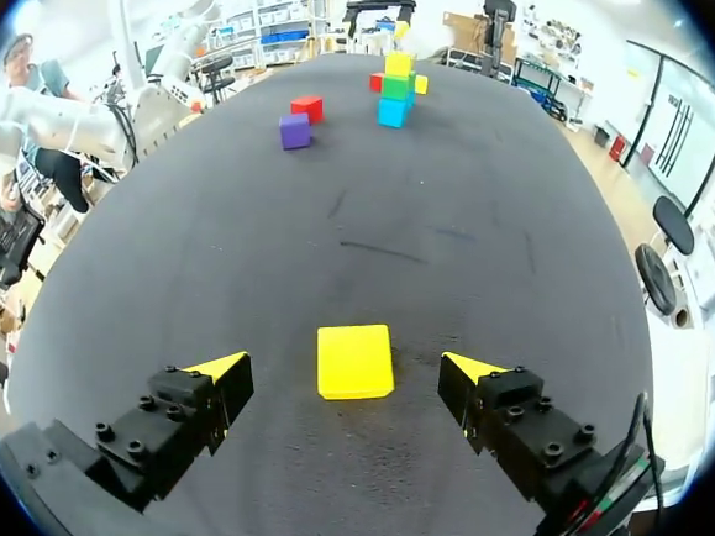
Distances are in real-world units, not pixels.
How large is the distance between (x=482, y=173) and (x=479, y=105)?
0.26 m

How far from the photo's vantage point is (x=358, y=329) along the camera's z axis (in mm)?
111

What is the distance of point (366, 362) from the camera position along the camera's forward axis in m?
0.10

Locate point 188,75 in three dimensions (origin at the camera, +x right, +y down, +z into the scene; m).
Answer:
(-0.498, -0.565, 0.486)

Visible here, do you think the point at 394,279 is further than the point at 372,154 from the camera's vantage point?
No

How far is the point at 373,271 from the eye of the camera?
0.16m

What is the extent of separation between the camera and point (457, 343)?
0.448 feet

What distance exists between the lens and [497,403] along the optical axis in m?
0.06

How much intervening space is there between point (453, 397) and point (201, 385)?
0.290 feet

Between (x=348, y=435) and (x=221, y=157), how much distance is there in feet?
0.96

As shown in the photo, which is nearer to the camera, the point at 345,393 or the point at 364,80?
the point at 345,393

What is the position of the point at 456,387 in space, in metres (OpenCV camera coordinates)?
(0.037, 0.045, 0.086)

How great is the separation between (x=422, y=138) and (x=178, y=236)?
0.27m

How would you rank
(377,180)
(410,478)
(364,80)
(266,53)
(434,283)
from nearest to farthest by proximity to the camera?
(410,478) < (434,283) < (377,180) < (364,80) < (266,53)

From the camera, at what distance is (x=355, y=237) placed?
180 mm

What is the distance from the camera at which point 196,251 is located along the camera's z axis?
17.2 cm

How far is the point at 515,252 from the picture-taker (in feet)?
0.58

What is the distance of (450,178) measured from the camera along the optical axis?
0.23 metres

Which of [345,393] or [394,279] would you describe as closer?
[345,393]

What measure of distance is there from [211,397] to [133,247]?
0.20m

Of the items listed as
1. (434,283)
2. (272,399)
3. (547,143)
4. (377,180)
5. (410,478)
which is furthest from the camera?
(547,143)

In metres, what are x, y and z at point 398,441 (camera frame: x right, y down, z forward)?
(0.020, 0.085, 0.106)

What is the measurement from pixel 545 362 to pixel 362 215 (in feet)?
0.55
